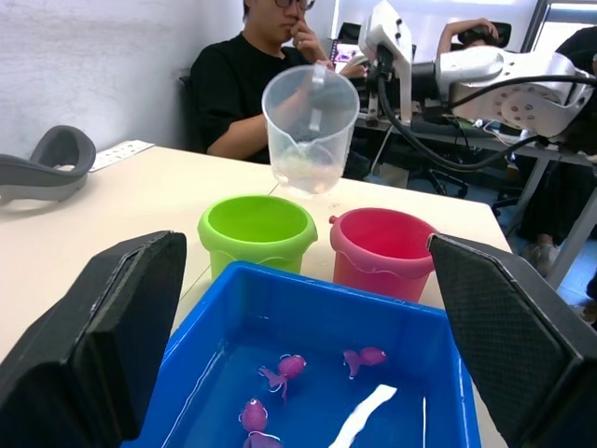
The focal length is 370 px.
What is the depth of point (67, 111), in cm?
70.4
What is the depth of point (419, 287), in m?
0.352
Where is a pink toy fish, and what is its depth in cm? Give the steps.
Location: (291, 366)
Edge pixels: (270, 388), (289, 354)
Apparent span = √((289 - 270)² + (388 - 354)²) = 39 px
True span ≈ 3.1 cm
Distance from the camera = focal length · true span / apparent span = 370 · 3.1 / 39 = 29.4 cm
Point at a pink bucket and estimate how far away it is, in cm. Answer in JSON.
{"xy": [378, 243], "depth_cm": 41.5}
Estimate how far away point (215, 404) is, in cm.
26.9
